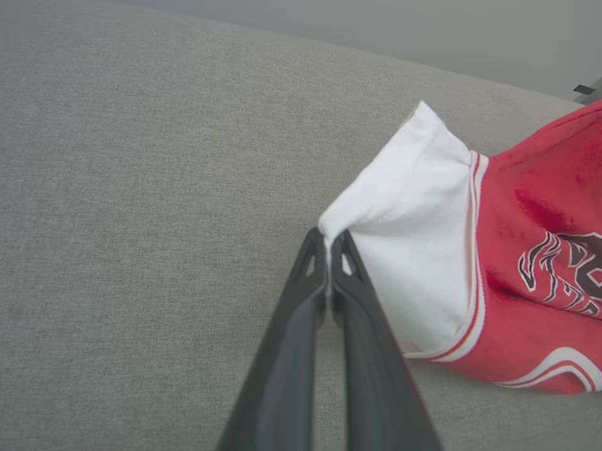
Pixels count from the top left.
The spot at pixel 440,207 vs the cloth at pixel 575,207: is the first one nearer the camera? yes
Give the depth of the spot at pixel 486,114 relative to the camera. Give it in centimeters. 39.2 cm
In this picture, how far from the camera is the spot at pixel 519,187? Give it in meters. 0.264 m
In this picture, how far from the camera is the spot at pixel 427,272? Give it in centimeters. 13.8 cm
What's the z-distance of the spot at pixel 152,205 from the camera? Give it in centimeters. 23.1 cm
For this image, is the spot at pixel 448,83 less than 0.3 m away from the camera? no
